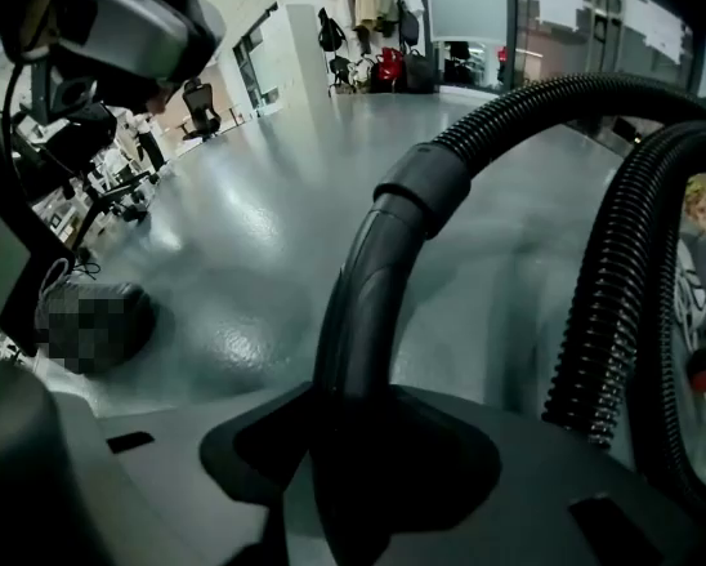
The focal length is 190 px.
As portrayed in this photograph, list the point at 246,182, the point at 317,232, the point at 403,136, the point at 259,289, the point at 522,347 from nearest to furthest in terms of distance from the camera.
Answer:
the point at 522,347, the point at 259,289, the point at 317,232, the point at 246,182, the point at 403,136

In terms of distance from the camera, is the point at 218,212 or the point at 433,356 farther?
the point at 218,212

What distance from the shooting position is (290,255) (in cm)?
18.5

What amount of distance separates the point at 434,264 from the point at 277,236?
162 millimetres

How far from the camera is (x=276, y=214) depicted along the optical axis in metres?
0.229

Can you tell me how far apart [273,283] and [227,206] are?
0.201 metres

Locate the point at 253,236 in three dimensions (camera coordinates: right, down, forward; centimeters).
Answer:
(-11.6, -5.5, 21.1)

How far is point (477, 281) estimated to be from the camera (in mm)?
146

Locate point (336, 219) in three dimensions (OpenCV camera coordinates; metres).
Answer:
(-0.017, -0.069, 0.208)

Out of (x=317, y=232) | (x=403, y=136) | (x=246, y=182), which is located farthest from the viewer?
(x=403, y=136)

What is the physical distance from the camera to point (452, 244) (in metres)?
0.172

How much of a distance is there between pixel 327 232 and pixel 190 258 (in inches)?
7.20

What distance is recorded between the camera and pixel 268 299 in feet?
0.521

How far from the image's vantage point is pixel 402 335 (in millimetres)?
131

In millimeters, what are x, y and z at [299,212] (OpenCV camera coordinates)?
(-64, -85, 224)

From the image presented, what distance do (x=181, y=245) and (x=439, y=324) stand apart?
33.8 centimetres

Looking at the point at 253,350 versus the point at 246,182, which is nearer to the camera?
the point at 253,350

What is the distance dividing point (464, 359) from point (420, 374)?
32mm

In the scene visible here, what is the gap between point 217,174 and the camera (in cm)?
39.1

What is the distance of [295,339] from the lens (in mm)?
137

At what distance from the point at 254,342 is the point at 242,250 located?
0.364ft

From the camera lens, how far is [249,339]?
141 millimetres

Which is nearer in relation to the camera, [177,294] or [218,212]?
[177,294]
